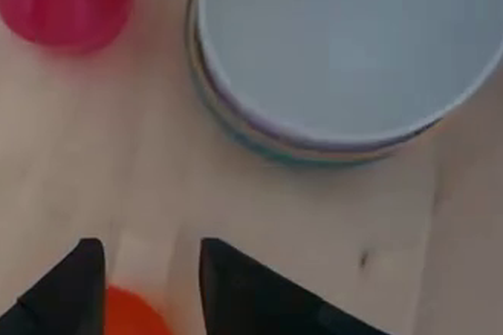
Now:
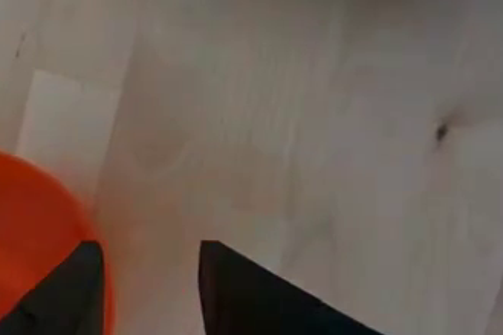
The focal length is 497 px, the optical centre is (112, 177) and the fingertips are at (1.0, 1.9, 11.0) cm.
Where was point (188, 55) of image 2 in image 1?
[210, 223]
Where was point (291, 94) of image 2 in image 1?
[271, 241]
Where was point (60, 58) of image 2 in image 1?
[135, 224]
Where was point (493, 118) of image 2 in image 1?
[390, 251]
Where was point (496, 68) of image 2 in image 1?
[387, 223]
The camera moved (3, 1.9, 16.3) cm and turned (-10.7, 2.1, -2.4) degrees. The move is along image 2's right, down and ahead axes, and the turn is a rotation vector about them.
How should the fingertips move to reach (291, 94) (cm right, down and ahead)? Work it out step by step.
Same point in image 1: (271, 241)
Lens distortion: small
Corrected for the turn = (271, 241) rotated by (10.7, -2.1, 2.4) degrees = (249, 154)
Disparity in y = 154 − 94 = 60 px
Pixels from centre = 154 − 177 = -23 px
Depth = (focal length × move down − pixels from centre × move ahead) ÷ disparity = (497 × 1.9 − (-23) × 16.3) ÷ 60 = (944.3 − (-374.9)) ÷ 60 = 1319.2 ÷ 60 = 22.0 cm
Right of the camera = (x − centre x) × depth ÷ focal length = (291 − 112) × 22.0 ÷ 497 = 7.9 cm
Down from the camera = (y − centre y) × depth ÷ focal length = (94 − 177) × 22.0 ÷ 497 = -3.7 cm
From the fingertips = (right, down, depth) − fingertips = (7.9, -3.7, 22.0) − (1.0, 1.9, 11.0) = (6.9, -5.6, 11.0) cm
Between the fingers? no
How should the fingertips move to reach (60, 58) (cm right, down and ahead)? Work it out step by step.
Same point in image 1: (135, 224)
Lens distortion: small
Corrected for the turn = (135, 224) rotated by (10.7, -2.1, 2.4) degrees = (117, 131)
Disparity in y = 131 − 58 = 73 px
Pixels from centre = 131 − 177 = -46 px
Depth = (focal length × move down − pixels from centre × move ahead) ÷ disparity = (497 × 1.9 − (-46) × 16.3) ÷ 73 = (944.3 − (-749.8)) ÷ 73 = 1694.1 ÷ 73 = 23.2 cm
Right of the camera = (x − centre x) × depth ÷ focal length = (60 − 112) × 23.2 ÷ 497 = -2.4 cm
Down from the camera = (y − centre y) × depth ÷ focal length = (58 − 177) × 23.2 ÷ 497 = -5.6 cm
From the fingertips = (right, down, depth) − fingertips = (-2.4, -5.6, 23.2) − (1.0, 1.9, 11.0) = (-3.4, -7.5, 12.2) cm
Between the fingers? no
